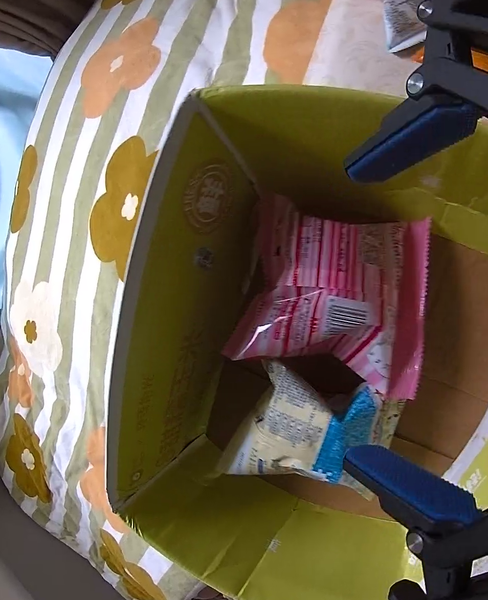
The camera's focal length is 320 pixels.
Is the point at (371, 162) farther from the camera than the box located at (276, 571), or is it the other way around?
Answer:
the box located at (276, 571)
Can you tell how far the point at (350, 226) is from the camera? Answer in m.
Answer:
0.168 m
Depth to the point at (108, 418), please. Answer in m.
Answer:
0.174 m
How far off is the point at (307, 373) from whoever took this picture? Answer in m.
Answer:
0.211 m
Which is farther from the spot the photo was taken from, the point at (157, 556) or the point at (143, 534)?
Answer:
the point at (157, 556)
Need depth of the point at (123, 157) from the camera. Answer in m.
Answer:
0.555 m
